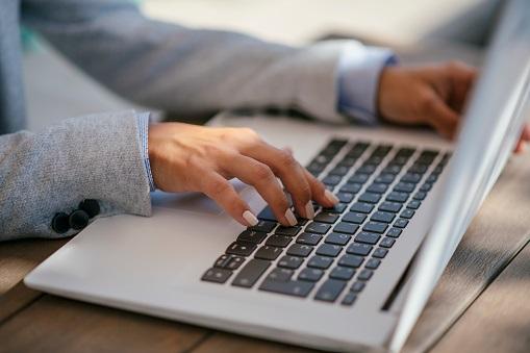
Which is farther out, the spot at (199, 160) or the spot at (325, 110)? I think the spot at (325, 110).
For this image, determine the depth of the spot at (425, 107). (Unit: centimeters) Roughly is fine. 136cm or so.
How far does the camera sit from the laptop keyboard (centimeters)? Roughly is fine. Looks like 113cm.
What's the depth of the spot at (136, 245) in this frame (centimeters)? Roughly is fine. Somewhere near 113cm.
How far away does the keyboard key at (287, 287) sit from the point where this was shot (centimeters)? Roughly is fine. 104cm or so.
distance the keyboard key at (287, 287) and the laptop keyboard at (336, 229)
(Unit: centimeters) Roughly is fine. 11cm
how far is it the spot at (325, 110) to the spot at (425, 107)
(Unit: centimeters) Roughly is fine. About 10cm apart.
